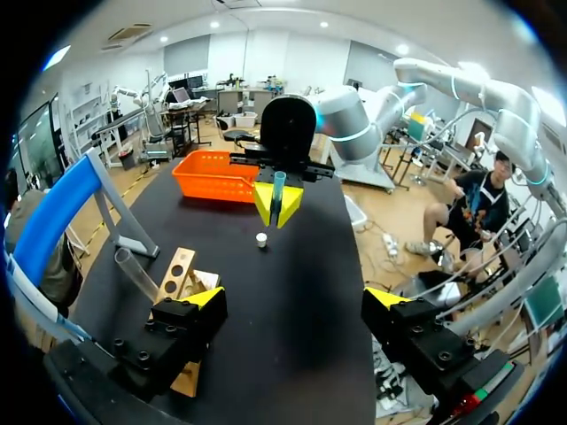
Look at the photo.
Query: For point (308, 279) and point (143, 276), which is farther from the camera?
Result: Point (308, 279)
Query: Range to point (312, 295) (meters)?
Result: About 0.35 meters
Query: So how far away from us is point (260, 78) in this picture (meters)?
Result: About 3.71 meters
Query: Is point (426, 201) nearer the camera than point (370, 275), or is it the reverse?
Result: Point (370, 275)
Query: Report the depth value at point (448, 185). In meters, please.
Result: About 2.77 meters
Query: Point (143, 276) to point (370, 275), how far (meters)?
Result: About 1.37 meters
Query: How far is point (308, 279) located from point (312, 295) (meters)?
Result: About 0.04 meters
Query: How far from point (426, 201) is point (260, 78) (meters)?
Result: About 4.59 meters
